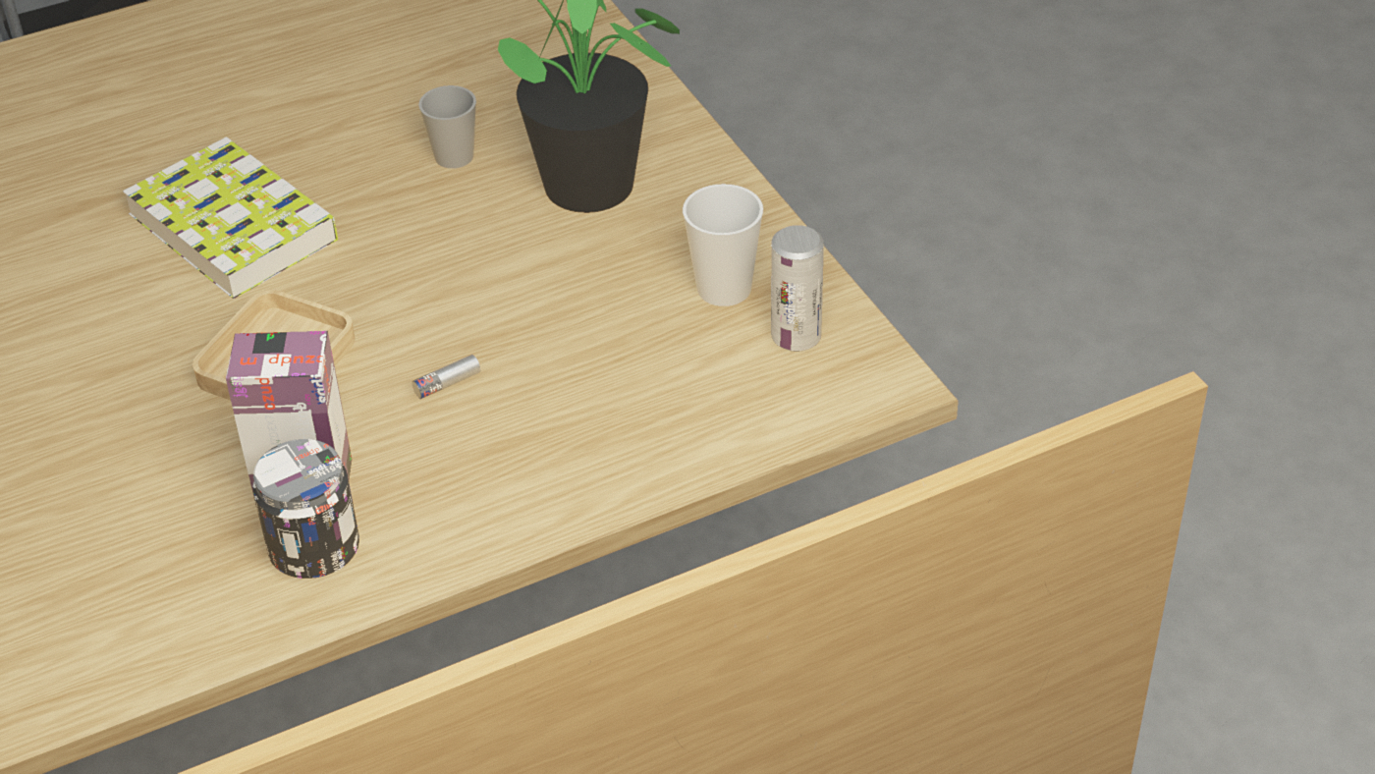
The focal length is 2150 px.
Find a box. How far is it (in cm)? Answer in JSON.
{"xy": [285, 393], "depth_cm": 200.4}
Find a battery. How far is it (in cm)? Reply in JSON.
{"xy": [446, 376], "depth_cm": 221.3}
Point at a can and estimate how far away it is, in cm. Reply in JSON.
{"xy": [797, 288], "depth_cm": 218.8}
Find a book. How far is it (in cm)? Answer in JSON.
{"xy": [231, 217], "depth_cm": 238.5}
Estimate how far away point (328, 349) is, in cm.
203.5
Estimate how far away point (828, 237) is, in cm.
346.6
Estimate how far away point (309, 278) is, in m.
2.358
